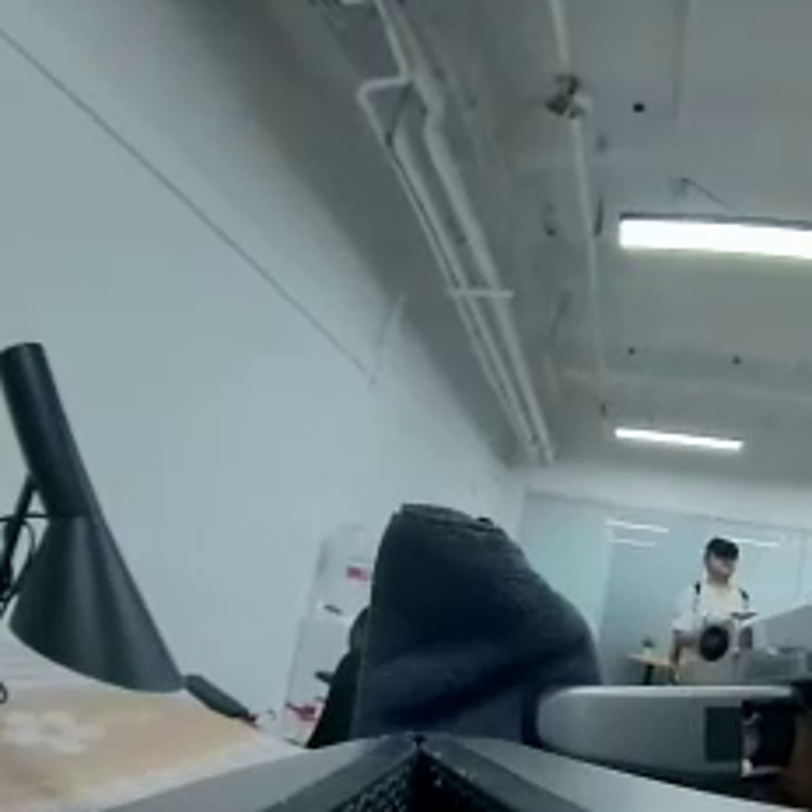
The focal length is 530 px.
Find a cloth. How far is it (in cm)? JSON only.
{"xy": [467, 645], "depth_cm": 17.1}
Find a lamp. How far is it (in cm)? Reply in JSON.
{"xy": [85, 614], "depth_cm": 36.5}
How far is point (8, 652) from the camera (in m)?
1.022
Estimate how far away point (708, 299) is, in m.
3.805
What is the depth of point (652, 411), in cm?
545.9
